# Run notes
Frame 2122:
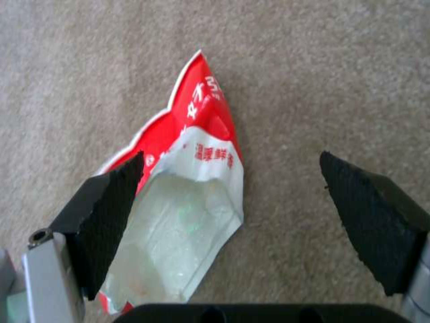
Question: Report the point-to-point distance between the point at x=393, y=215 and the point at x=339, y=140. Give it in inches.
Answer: 3 inches.

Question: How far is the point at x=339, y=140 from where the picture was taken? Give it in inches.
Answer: 6 inches.

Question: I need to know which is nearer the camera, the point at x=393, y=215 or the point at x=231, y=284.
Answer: The point at x=393, y=215.

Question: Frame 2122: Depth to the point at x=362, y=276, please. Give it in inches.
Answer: 5 inches.

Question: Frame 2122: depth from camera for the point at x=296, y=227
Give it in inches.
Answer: 6 inches.

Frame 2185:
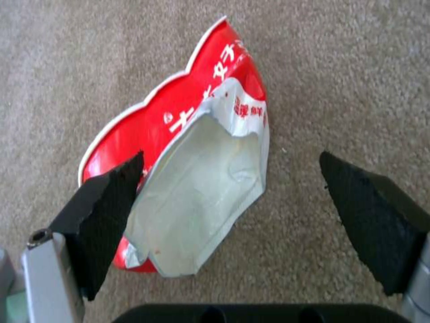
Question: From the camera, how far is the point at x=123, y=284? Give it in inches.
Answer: 7 inches.

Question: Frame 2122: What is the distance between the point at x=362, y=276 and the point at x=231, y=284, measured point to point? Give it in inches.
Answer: 3 inches.

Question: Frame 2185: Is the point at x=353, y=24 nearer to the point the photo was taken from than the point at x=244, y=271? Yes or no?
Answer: No.

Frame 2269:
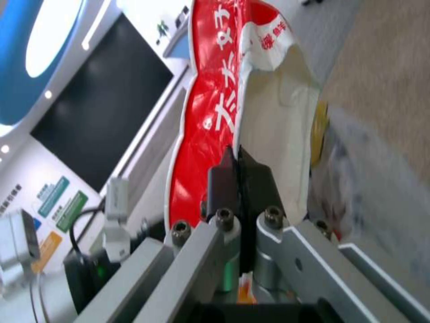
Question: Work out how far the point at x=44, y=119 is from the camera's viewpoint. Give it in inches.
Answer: 188 inches.

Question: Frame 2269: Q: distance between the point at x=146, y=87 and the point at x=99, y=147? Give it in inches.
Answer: 59 inches.

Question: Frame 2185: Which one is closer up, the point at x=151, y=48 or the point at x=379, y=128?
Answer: The point at x=379, y=128.

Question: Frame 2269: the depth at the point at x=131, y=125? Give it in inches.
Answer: 195 inches.

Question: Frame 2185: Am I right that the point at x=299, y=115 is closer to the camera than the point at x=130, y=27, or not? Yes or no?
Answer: Yes.

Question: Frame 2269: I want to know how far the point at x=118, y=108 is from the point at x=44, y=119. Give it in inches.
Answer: 64 inches.

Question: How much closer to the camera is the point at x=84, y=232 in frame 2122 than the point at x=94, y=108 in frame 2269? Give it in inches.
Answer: 187 inches.

